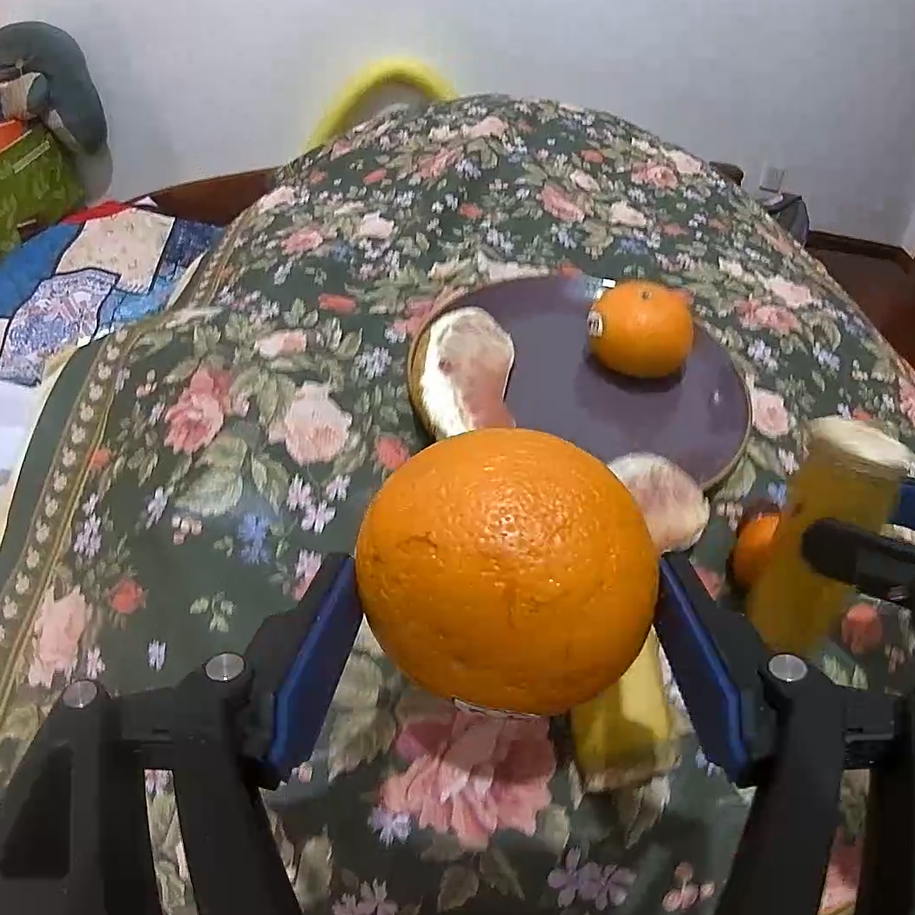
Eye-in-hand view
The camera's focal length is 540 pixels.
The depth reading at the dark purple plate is 29.6cm.
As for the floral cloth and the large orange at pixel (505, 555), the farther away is the floral cloth.
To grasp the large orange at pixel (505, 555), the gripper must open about 6.1cm.
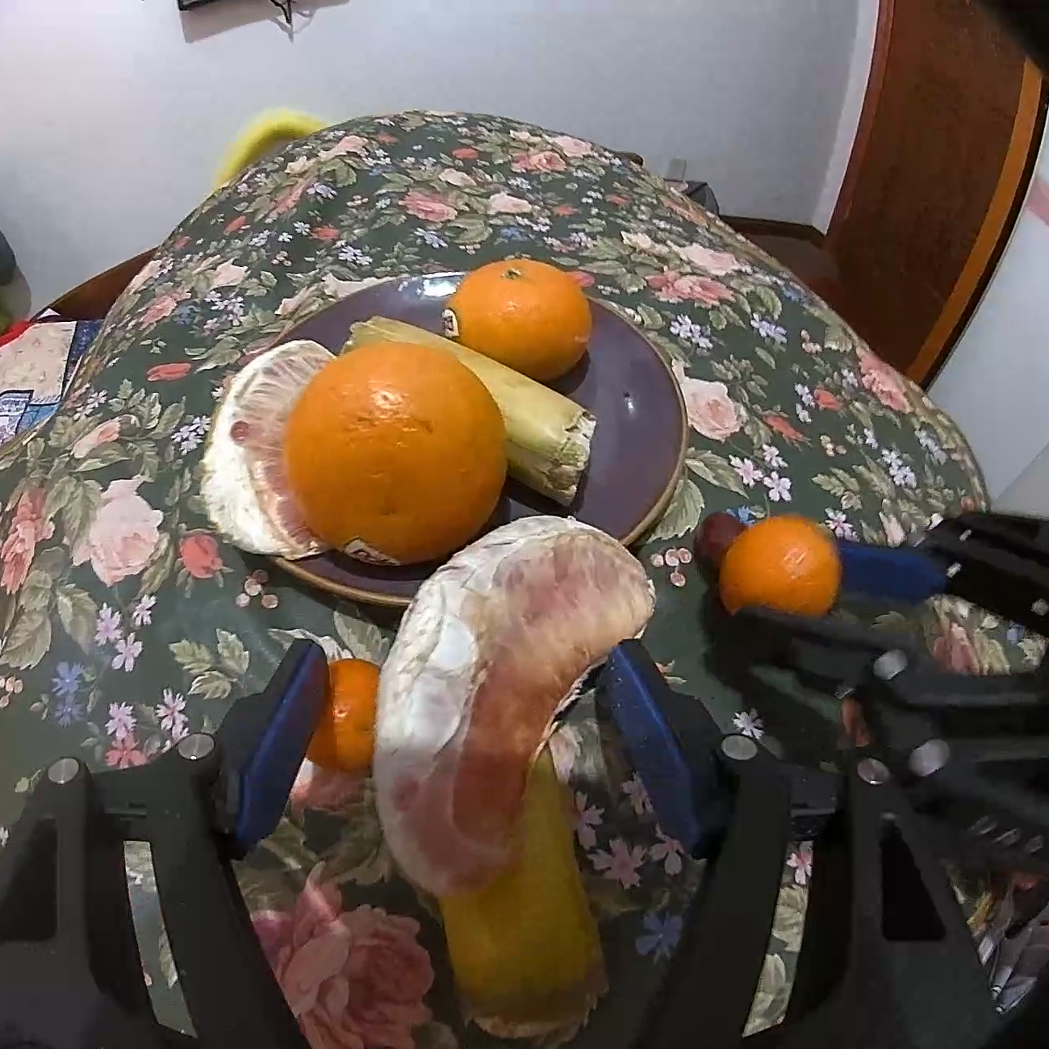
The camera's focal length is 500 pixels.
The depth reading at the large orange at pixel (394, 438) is 12.2cm.
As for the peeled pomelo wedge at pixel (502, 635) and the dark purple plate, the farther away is the dark purple plate.
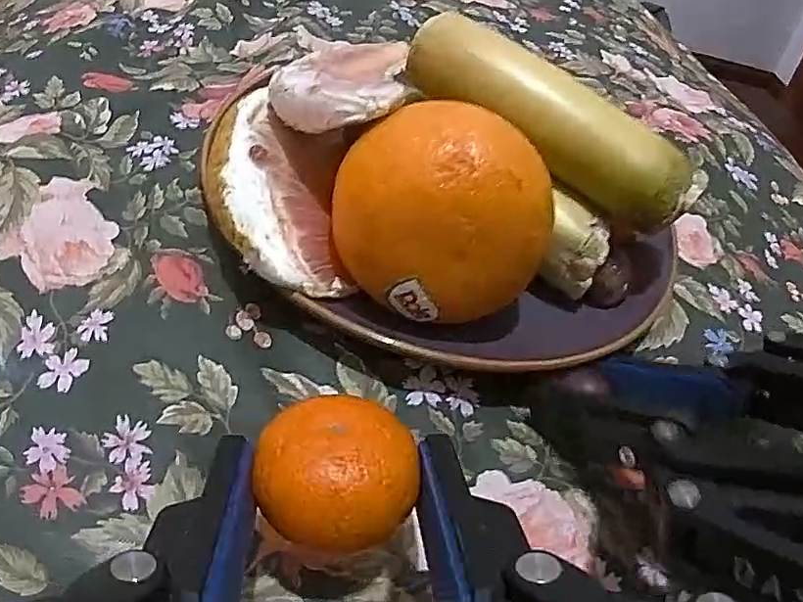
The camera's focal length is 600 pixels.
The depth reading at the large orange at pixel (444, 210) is 15.4cm.
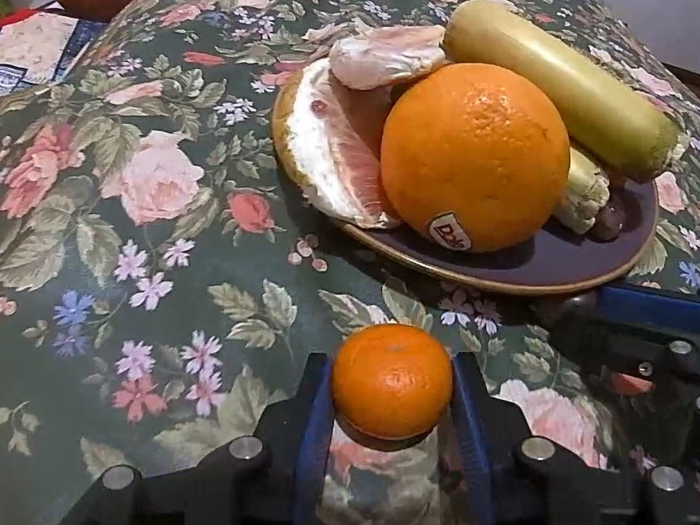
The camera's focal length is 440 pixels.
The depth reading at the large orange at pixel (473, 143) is 12.3cm.
